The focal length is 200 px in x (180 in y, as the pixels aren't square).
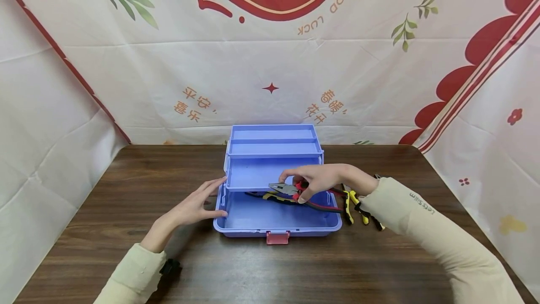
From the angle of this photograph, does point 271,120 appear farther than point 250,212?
Yes

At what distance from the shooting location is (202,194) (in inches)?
16.89

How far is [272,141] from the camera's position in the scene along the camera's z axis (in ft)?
1.788

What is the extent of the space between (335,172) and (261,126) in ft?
0.959

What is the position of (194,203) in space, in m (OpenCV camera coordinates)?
(-0.135, 0.116, 0.404)

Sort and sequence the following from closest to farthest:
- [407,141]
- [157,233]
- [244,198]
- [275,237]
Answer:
[157,233] → [275,237] → [244,198] → [407,141]

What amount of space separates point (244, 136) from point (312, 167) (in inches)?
9.48

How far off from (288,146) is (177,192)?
1.114ft

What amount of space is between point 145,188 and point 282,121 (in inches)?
17.73

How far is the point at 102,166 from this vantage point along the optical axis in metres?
0.612

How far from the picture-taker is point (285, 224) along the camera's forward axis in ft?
1.606

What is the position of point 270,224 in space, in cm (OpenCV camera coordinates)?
(2.0, 19.5, 48.9)

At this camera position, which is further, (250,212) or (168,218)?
(250,212)

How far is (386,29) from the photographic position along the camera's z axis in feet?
1.439

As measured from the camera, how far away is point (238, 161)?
540 mm

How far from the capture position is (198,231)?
1.583ft

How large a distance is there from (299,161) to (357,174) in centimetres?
22.3

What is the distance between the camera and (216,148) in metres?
0.702

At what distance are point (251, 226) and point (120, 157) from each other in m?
0.501

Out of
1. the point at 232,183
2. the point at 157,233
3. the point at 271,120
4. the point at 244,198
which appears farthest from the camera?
the point at 271,120

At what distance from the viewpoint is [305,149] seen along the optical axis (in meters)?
0.525

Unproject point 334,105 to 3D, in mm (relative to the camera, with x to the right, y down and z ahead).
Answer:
(209, -151, 582)
